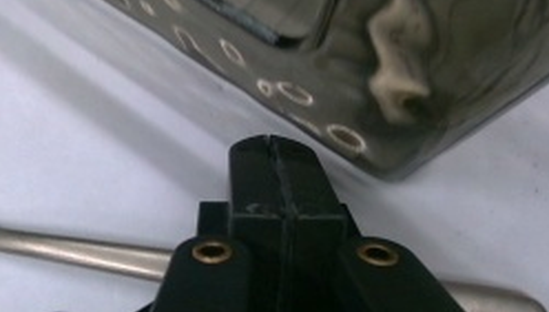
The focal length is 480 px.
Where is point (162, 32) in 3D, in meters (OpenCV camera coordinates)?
(-0.030, -0.033, 0.123)

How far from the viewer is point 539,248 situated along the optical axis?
12.1 centimetres

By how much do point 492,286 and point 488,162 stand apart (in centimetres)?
3.1

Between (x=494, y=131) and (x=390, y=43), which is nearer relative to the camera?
(x=390, y=43)

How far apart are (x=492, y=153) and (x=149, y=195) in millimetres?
86

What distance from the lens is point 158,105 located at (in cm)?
12.1

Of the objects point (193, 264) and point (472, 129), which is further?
point (472, 129)

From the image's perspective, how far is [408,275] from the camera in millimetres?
67

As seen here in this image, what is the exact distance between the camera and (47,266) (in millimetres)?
105

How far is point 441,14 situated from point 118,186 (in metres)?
0.080

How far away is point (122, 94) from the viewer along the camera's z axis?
0.395 feet

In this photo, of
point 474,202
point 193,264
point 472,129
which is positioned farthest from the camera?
point 474,202

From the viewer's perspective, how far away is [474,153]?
127 millimetres

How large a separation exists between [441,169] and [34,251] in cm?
9.9

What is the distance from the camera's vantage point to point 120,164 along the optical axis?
115mm

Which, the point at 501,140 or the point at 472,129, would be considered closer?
the point at 472,129

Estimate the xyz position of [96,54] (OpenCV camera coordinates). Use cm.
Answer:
(-4.8, -2.7, 12.3)

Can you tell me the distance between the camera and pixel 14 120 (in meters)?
0.115

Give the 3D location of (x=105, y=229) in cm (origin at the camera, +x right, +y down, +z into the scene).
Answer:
(-4.0, 1.7, 10.9)

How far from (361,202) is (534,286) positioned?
4.2 cm

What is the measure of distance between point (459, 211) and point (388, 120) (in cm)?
3.9

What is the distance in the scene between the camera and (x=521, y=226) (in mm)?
122

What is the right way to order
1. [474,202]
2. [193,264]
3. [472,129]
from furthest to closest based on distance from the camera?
[474,202] > [472,129] > [193,264]
